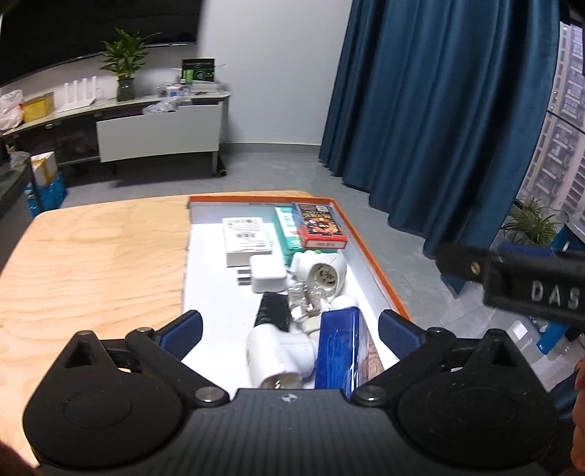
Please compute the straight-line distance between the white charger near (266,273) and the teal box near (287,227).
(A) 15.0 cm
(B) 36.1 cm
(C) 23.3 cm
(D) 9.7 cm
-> (D) 9.7 cm
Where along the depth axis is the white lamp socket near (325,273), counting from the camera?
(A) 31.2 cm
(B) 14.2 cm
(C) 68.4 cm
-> (A) 31.2 cm
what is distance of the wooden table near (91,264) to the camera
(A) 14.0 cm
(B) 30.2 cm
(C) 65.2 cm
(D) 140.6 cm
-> (B) 30.2 cm
